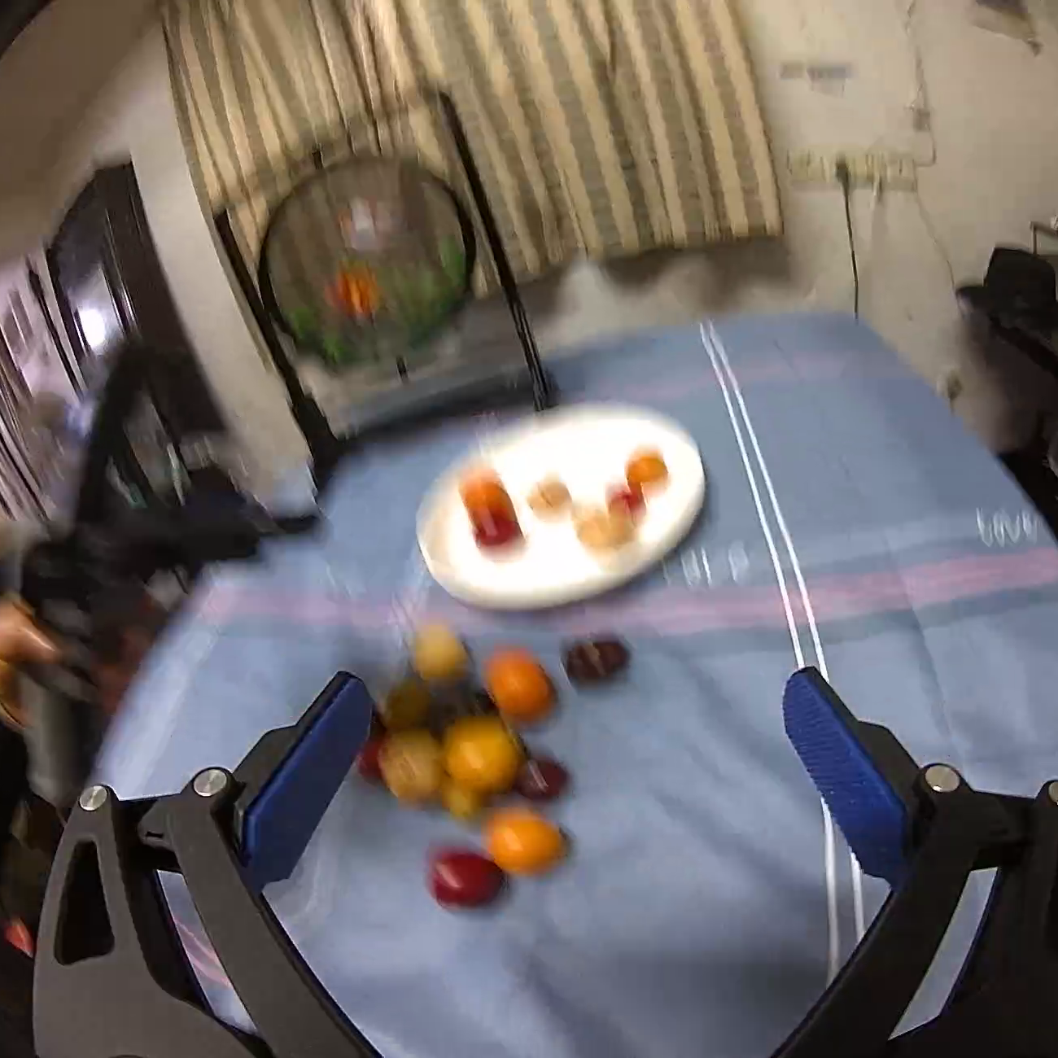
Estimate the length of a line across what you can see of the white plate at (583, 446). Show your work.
Actual span ≈ 25.5 cm
Opposite edges: (426, 565), (697, 449)
Span in the image = √((697 − 426)² + (565 − 449)²) = 295 px
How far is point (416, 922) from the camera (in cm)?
20.5
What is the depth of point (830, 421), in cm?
43.6
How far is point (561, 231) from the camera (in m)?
1.008
